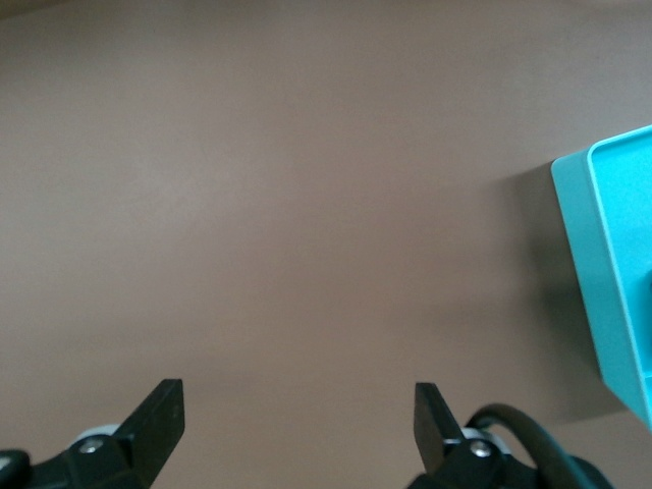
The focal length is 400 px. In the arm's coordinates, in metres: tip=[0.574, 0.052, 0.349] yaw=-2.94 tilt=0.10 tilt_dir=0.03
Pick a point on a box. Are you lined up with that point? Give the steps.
Box: at (611, 254)
Where the gripper would land: (345, 265)
Error right in the picture ≈ 0.272 m
Error up in the picture ≈ 0.026 m
Picture right, in the arm's axes = (cos(yaw), sin(yaw)) = (cos(-2.94), sin(-2.94)) = (-0.980, -0.200)
Picture up, in the arm's axes = (-sin(yaw), cos(yaw)) = (0.200, -0.980)
Move = error right × picture right + error up × picture up = 0.272 × (-0.980, -0.200) + 0.026 × (0.200, -0.980) = (-0.261, -0.080) m
Goal = tip + move = (0.574, 0.052) + (-0.261, -0.080) = (0.313, -0.028) m
Distance to move = √((-0.261)² + (-0.080)²) = 0.273 m
Lined up (within 0.02 m)? 0.273 ≥ 0.02, so no
